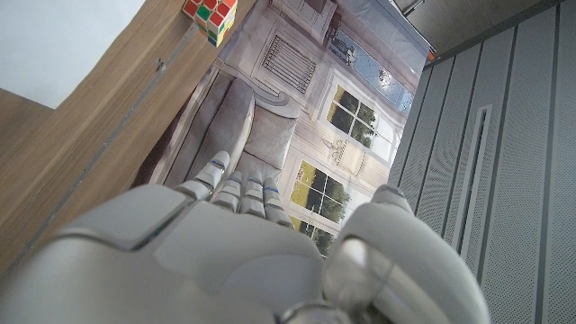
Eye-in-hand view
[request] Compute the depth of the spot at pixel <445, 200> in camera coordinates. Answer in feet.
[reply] approx. 4.4 feet
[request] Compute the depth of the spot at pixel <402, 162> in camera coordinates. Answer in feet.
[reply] approx. 5.9 feet
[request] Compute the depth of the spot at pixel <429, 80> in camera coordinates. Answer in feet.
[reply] approx. 6.7 feet
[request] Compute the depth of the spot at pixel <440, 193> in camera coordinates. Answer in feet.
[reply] approx. 4.6 feet
